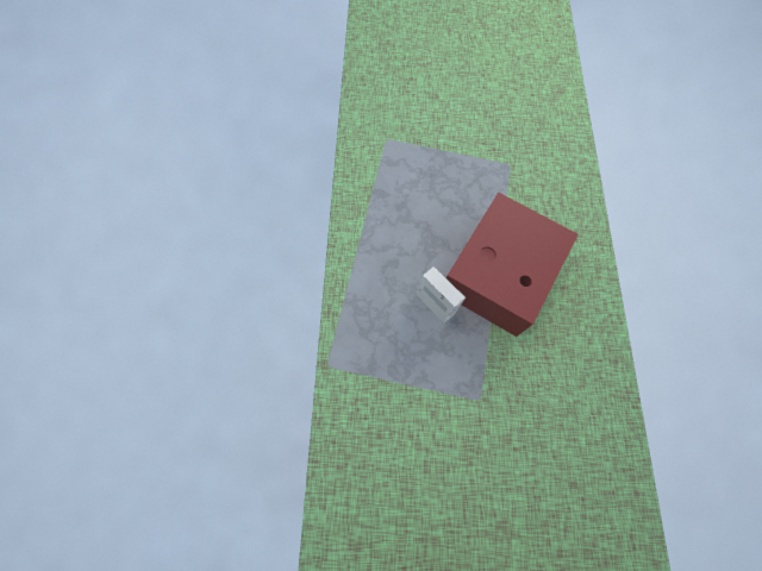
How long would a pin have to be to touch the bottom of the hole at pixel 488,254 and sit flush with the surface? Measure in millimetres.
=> 5 millimeters
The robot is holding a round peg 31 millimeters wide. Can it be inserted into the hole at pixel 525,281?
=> nope
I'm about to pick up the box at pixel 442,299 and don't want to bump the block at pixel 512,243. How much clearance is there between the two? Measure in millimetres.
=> 10 millimeters
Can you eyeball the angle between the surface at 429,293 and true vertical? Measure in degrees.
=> 0 degrees
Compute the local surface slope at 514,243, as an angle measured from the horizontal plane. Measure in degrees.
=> 0 degrees
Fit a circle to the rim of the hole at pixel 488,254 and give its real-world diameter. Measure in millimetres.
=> 26 millimeters
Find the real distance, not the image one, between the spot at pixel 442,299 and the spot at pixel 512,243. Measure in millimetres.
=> 149 millimeters
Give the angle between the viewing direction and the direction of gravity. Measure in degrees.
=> 22 degrees
